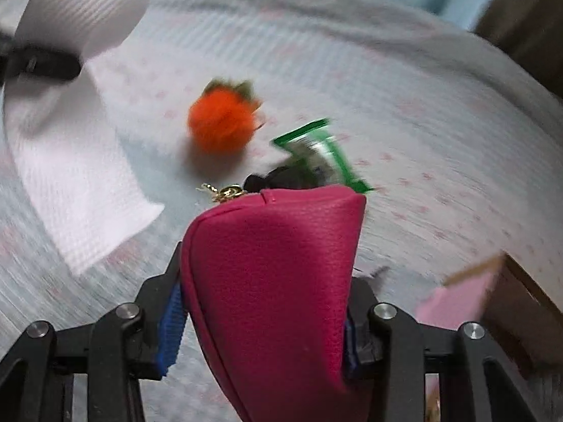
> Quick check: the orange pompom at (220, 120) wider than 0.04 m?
yes
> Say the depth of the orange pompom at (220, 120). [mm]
308 mm from the camera.
